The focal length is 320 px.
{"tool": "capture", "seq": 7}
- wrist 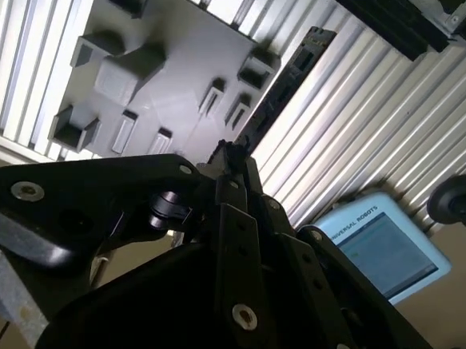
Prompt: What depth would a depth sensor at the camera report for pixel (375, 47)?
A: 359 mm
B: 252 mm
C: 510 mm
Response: A

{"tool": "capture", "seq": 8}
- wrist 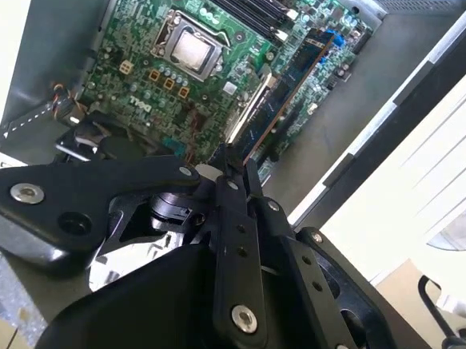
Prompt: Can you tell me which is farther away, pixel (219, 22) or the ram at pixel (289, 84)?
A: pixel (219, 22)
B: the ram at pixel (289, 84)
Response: A

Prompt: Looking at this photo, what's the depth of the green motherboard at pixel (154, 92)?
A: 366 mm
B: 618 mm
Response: A

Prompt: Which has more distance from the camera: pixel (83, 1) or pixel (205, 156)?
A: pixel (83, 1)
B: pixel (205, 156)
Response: B

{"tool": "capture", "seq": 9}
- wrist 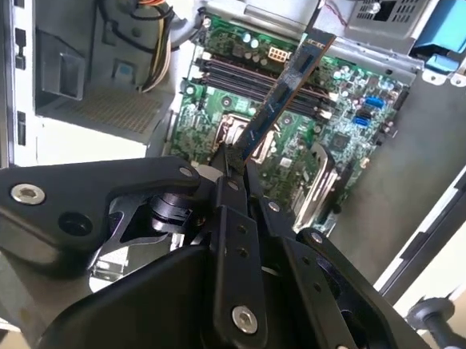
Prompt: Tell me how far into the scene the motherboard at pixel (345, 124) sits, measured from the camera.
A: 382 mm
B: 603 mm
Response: A

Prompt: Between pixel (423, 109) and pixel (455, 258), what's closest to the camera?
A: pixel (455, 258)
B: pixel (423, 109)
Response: B

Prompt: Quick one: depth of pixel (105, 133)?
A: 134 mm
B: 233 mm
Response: B

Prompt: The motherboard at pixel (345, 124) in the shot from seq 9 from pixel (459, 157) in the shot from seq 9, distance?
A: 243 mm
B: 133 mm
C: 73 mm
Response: B

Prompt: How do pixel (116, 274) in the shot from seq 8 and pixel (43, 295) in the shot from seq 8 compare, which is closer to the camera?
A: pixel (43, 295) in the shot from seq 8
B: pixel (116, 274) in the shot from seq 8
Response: A

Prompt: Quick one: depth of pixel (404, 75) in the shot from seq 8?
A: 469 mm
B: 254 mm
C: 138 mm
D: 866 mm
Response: B

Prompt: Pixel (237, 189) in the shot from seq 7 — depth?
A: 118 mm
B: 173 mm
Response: A

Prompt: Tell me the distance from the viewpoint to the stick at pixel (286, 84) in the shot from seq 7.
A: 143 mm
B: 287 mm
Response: A

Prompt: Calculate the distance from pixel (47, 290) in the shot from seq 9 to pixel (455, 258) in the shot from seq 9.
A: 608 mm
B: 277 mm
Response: A

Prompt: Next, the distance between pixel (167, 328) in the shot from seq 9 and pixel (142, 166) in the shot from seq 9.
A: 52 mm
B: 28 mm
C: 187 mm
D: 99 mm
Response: A

